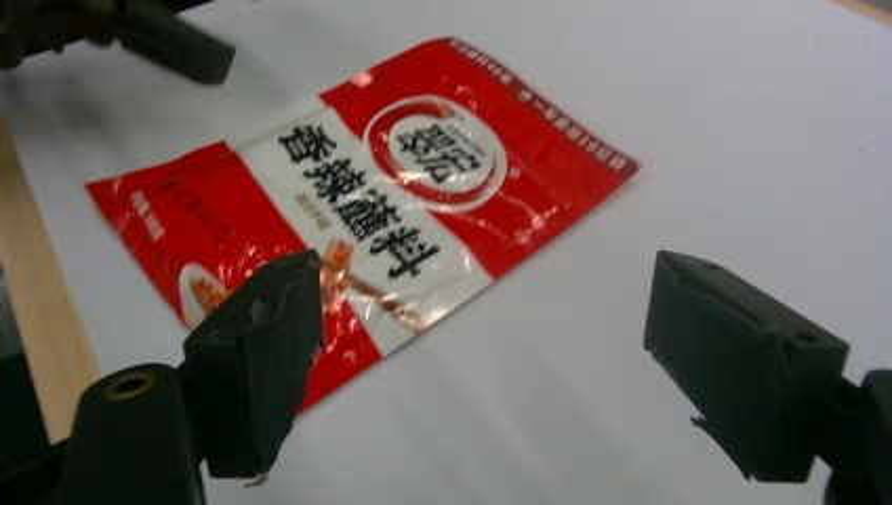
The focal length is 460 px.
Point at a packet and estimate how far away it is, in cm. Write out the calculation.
Location: (426, 173)
Endpoints: (177, 310), (520, 81)
Size in the image = √((520 − 177)² + (310 − 81)²) = 412 px
Real size ≈ 21.7 cm
Distance = focal length × real size / size in the image = 460 × 21.7 / 412 = 24.2 cm
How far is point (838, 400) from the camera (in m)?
0.065
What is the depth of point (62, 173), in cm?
23.8
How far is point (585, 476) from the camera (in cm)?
16.8
